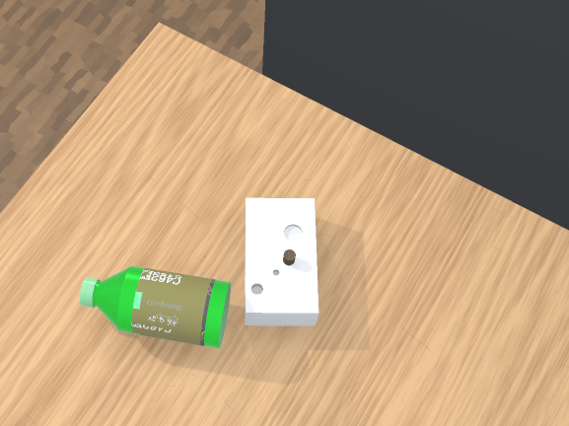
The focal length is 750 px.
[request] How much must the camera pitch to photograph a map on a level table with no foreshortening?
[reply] 26 degrees
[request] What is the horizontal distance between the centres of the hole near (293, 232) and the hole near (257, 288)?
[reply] 7cm
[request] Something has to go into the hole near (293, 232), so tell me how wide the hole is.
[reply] 2cm
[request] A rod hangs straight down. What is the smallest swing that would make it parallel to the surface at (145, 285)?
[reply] 80 degrees
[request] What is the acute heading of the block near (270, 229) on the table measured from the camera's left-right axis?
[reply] 89 degrees
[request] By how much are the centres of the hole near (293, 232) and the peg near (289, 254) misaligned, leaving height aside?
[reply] 3cm
